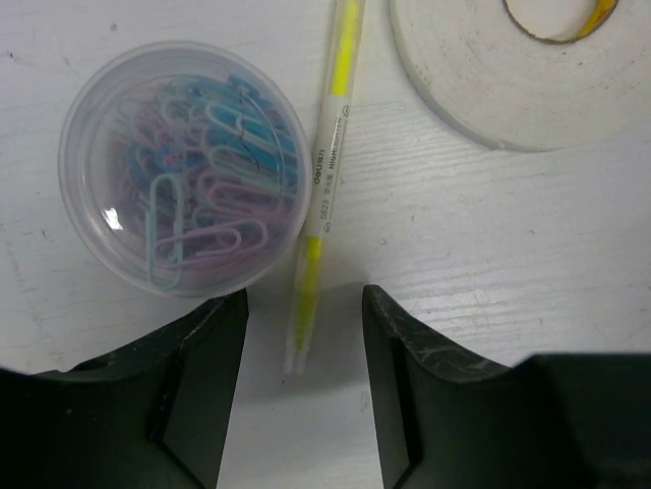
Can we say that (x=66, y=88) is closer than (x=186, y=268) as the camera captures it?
No

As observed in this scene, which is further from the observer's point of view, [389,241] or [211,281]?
[389,241]

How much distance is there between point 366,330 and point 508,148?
0.08 meters

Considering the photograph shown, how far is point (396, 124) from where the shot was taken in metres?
0.14

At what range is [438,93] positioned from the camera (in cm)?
13.5

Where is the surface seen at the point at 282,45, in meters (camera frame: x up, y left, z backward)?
(0.069, 0.012, -0.136)

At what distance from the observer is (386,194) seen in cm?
14.5

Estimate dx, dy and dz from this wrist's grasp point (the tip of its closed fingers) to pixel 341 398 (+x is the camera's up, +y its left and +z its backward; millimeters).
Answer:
(-42, -15, -7)

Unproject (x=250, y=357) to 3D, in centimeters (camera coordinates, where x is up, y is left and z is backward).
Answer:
(-4.1, 2.6, -15.3)

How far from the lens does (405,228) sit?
147 mm

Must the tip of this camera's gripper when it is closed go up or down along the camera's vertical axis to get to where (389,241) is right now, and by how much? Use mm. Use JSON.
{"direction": "up", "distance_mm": 19}

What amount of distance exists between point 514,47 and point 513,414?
137mm

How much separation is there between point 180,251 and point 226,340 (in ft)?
0.11

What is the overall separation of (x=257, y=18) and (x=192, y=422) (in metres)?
0.12

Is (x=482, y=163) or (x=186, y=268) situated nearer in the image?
(x=186, y=268)

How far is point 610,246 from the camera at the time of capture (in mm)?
151

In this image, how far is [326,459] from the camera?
0.525ft

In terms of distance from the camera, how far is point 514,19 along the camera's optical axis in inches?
5.31

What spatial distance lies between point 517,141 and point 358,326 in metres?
0.09

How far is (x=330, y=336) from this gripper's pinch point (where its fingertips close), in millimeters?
20

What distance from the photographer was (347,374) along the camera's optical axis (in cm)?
15.5

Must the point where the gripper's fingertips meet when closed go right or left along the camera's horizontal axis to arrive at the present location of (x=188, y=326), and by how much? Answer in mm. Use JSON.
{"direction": "left", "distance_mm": 27}

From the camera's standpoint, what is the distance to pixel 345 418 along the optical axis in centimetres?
15.8

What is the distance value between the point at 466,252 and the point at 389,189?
38 mm

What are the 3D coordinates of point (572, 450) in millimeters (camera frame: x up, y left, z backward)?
(-16, -20, -32)
